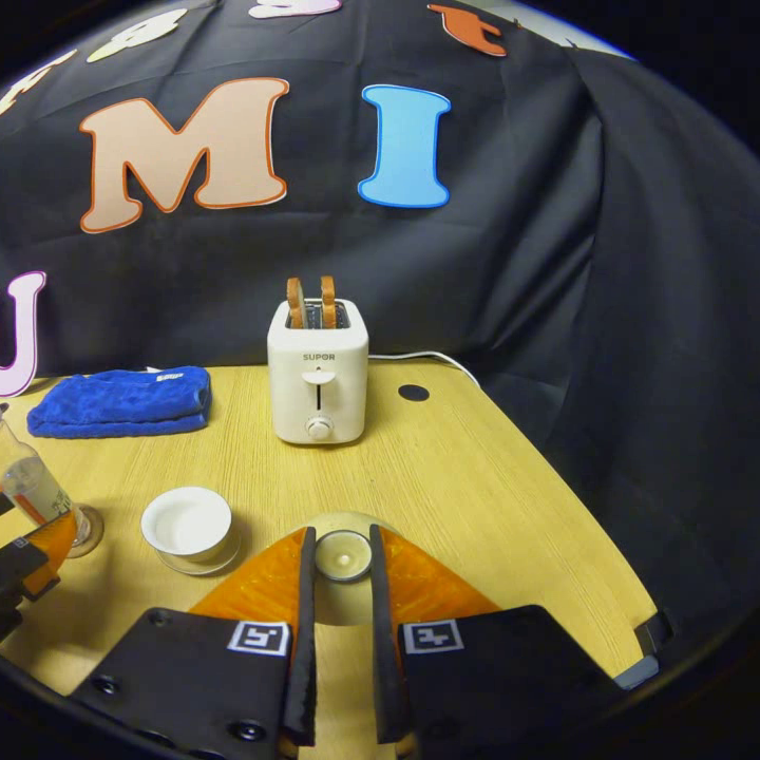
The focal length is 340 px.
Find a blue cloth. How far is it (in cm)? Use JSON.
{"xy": [110, 404], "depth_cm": 46.6}
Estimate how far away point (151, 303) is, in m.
0.568
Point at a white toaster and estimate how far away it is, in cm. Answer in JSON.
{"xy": [316, 357], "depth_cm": 38.1}
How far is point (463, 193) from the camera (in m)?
0.494
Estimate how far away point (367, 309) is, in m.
0.617
